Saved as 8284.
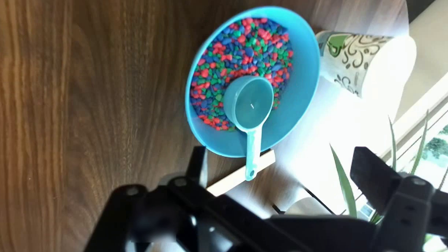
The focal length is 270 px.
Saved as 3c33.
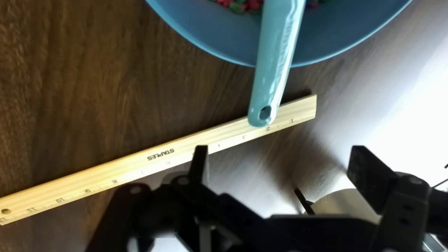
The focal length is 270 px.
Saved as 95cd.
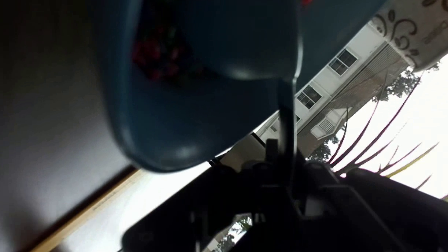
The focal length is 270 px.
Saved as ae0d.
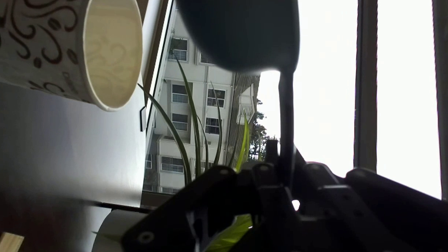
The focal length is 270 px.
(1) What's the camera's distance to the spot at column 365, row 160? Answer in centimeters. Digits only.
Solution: 99.7
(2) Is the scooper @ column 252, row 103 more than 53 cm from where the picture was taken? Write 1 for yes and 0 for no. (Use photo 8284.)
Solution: 0
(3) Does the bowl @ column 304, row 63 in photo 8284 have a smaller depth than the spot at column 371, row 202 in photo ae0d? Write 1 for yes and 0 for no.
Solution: 0
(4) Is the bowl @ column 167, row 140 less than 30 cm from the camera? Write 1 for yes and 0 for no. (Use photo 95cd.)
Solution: 1
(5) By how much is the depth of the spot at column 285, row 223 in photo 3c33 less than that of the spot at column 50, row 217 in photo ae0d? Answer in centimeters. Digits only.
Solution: 22.7
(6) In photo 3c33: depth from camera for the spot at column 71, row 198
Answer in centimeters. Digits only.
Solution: 25.0
